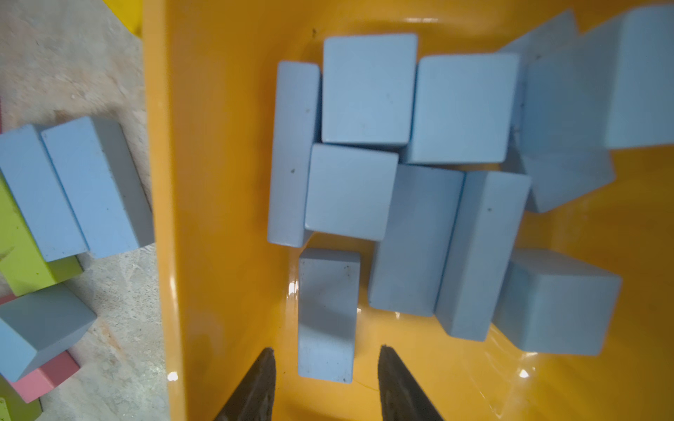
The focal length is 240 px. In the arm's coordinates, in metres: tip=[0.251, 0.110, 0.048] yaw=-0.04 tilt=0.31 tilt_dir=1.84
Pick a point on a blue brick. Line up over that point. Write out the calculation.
Blue brick: pixel (327, 313)
Going straight down, the gripper lands at: (332, 329)
Error right in the picture ≈ -0.002 m
Error up in the picture ≈ 0.008 m
Picture right, in the arm's axes = (cos(yaw), sin(yaw)) = (cos(-0.04), sin(-0.04)) = (0.999, -0.040)
Picture up, in the arm's axes = (-sin(yaw), cos(yaw)) = (0.040, 0.999)
Move = error right · picture right + error up · picture up = -0.002 · (0.999, -0.040) + 0.008 · (0.040, 0.999) = (-0.002, 0.008) m
Goal = tip + move = (0.251, 0.110) + (-0.002, 0.008) = (0.249, 0.118) m
Length of the move = √((-0.002)² + 0.008²) = 0.008 m
Lined up before moving (within 0.02 m)? 0.008 < 0.02, so yes
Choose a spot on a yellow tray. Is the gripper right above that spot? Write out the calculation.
Yellow tray: pixel (225, 183)
Going straight down, the gripper lands at: (332, 329)
Error right in the picture ≈ -0.033 m
Error up in the picture ≈ 0.065 m
Picture right, in the arm's axes = (cos(yaw), sin(yaw)) = (cos(-0.04), sin(-0.04)) = (0.999, -0.040)
Picture up, in the arm's axes = (-sin(yaw), cos(yaw)) = (0.040, 0.999)
Move = error right · picture right + error up · picture up = -0.033 · (0.999, -0.040) + 0.065 · (0.040, 0.999) = (-0.030, 0.066) m
Goal = tip + move = (0.251, 0.110) + (-0.030, 0.066) = (0.221, 0.176) m
Length of the move = √((-0.030)² + 0.066²) = 0.072 m
Lined up (within 0.02 m)? 0.072 ≥ 0.02, so no
